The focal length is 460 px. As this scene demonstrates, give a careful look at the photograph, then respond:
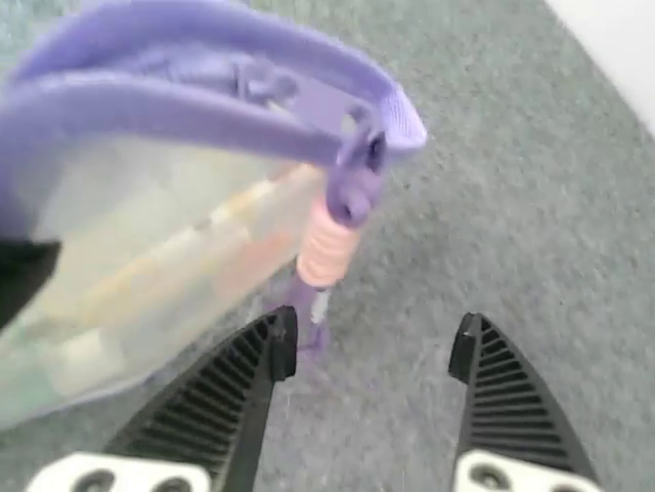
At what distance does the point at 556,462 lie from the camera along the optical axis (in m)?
0.08

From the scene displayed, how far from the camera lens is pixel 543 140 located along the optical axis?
36.3 cm

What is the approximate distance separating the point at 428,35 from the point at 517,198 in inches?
5.74

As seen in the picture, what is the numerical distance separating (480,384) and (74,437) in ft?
0.87

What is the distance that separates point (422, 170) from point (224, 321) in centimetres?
17.7

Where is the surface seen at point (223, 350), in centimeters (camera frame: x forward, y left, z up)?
(11.1, 2.7, -2.5)

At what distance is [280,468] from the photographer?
289mm

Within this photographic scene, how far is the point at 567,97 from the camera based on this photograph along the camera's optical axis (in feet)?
1.23

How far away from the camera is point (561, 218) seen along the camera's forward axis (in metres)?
0.35

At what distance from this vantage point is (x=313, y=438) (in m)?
0.29

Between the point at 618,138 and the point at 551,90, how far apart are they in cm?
6.7

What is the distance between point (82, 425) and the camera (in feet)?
0.91

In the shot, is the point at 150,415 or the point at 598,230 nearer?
the point at 150,415

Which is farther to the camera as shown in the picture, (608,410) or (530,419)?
(608,410)

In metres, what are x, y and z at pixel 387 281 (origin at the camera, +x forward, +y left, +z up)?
(0.322, -0.035, -0.024)

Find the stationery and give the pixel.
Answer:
(195, 251)

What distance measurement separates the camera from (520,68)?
0.37 m

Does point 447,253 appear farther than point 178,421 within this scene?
Yes
